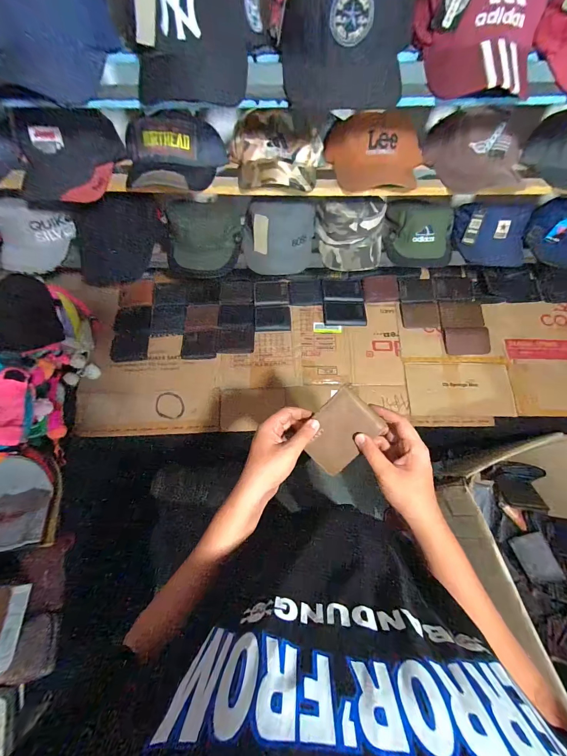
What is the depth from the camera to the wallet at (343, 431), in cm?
44.2
